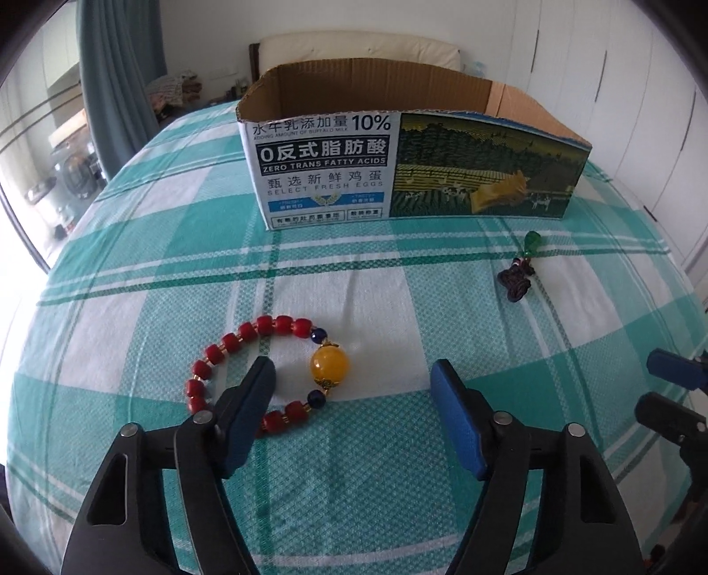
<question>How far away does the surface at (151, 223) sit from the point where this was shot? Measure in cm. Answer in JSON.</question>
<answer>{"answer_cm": 19.7}</answer>
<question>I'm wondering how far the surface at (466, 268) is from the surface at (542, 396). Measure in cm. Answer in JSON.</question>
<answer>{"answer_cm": 9.2}</answer>
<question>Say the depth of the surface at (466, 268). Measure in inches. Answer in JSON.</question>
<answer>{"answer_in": 6.4}</answer>
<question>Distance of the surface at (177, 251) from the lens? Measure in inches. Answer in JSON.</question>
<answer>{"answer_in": 6.8}</answer>
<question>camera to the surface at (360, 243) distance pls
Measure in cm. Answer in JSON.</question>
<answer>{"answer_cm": 17.4}</answer>
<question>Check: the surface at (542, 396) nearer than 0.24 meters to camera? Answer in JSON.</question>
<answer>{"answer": true}</answer>
